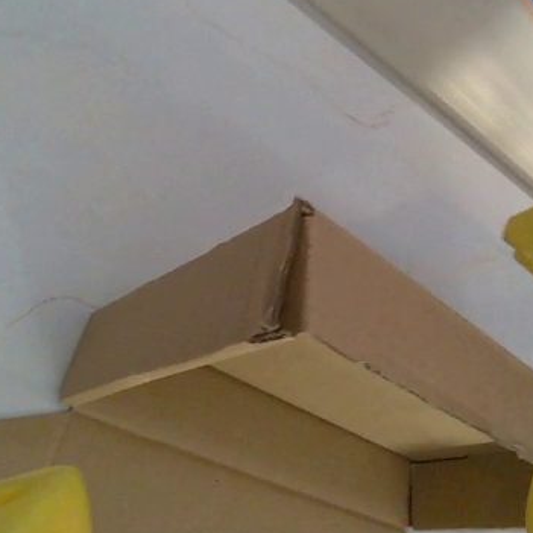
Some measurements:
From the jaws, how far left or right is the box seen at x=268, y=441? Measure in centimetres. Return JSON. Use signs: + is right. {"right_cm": -2.2}
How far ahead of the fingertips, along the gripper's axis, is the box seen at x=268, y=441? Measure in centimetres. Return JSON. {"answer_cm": 21.9}
